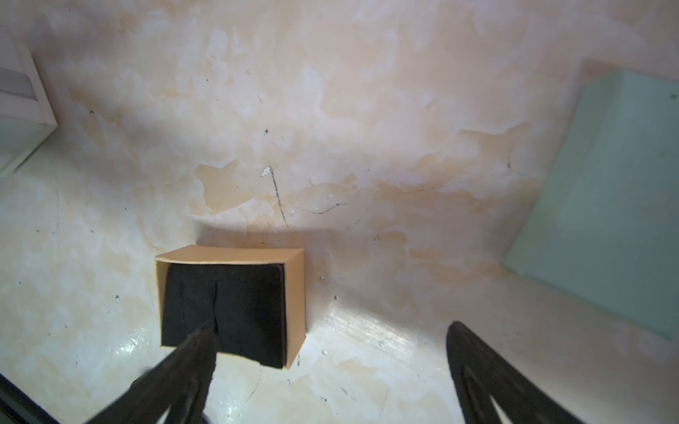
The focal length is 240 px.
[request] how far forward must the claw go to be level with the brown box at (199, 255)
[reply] 4.3 centimeters.
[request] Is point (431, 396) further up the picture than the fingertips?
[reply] No.
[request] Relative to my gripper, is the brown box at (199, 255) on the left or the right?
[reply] Left.
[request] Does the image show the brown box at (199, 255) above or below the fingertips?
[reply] Above.
